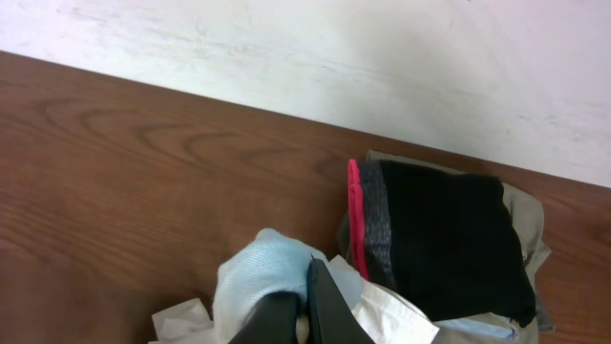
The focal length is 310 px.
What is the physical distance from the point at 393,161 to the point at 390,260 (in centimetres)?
15.1

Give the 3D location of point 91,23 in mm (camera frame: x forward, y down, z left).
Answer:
(491, -236, 339)

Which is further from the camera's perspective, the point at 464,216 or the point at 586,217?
the point at 586,217

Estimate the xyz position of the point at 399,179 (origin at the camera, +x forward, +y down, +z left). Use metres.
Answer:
(0.450, 0.013, -0.140)

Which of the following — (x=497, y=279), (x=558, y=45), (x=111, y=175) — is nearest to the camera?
(x=558, y=45)

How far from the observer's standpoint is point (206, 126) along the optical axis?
22.70 inches

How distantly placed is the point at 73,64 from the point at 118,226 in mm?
362

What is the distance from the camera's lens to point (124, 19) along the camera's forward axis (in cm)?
46.8

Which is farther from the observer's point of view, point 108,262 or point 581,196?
point 581,196

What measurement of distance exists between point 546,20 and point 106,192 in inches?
25.46

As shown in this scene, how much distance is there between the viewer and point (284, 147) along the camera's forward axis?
22.30 inches

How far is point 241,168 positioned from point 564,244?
56.3cm

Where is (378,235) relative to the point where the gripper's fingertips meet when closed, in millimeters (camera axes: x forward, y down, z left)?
(320, 52, -102)

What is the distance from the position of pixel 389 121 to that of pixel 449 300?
0.29 meters

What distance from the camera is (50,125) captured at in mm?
561

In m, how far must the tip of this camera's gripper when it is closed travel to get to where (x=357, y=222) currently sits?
0.34

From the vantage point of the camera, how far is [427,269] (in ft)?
1.35

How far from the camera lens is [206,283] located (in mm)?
464

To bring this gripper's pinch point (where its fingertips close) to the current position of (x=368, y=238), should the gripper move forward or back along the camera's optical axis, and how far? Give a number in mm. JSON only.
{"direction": "forward", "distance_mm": 322}

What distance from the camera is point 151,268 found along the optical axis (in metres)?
0.47

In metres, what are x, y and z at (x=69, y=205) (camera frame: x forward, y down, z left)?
(0.502, 0.058, 0.382)

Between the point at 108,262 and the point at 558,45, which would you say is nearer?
the point at 558,45

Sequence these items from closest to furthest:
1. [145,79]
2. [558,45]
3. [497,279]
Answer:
[558,45], [497,279], [145,79]

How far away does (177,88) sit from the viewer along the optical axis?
60.1 centimetres

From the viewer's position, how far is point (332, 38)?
1.349 ft

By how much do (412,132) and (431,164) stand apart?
0.07 m

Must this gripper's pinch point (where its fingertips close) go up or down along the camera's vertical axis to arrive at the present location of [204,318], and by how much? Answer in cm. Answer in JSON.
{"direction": "down", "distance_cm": 17.6}
